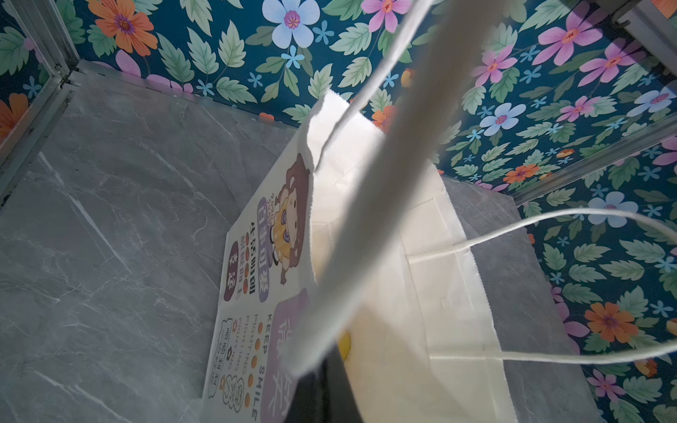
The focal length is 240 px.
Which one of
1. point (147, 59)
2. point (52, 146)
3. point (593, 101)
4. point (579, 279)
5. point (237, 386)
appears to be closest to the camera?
point (237, 386)

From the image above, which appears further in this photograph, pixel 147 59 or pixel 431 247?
pixel 147 59

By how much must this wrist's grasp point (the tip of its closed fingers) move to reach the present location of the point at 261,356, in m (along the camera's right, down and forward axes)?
(-0.038, 0.029, 0.048)

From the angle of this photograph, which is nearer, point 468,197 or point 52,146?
point 52,146

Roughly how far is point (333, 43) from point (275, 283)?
16.15 inches

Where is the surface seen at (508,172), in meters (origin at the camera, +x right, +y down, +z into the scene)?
(0.551, -0.117, 0.705)

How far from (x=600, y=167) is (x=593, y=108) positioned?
217 mm

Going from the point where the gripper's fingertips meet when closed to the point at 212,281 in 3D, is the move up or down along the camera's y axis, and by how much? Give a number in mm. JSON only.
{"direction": "down", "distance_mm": 41}

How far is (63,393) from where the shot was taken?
24.6cm

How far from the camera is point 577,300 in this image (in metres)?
0.648

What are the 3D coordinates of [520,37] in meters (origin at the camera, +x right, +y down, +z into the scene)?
(0.332, -0.280, 0.400)

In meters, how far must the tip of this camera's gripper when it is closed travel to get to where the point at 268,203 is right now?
0.108

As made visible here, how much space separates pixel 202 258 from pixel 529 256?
841 mm

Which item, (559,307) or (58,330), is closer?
(58,330)

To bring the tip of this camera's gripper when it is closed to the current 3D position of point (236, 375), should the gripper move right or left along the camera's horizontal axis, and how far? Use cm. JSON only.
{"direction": "left", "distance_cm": 6.4}

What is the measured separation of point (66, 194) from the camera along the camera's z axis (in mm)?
316

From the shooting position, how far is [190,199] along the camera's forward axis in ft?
1.233

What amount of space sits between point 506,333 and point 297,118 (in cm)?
65.0

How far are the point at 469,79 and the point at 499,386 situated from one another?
49.3cm

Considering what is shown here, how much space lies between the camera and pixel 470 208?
2.167 ft

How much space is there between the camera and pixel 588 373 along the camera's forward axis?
0.598 meters

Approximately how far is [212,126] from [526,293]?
83.1cm

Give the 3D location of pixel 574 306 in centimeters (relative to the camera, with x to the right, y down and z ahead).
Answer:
(69.3, 23.9, 65.2)

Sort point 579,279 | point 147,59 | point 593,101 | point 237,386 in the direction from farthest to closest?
1. point 579,279
2. point 593,101
3. point 147,59
4. point 237,386

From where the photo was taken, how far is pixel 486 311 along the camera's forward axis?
18.3 cm

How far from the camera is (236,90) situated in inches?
18.59

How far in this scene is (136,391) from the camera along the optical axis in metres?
0.268
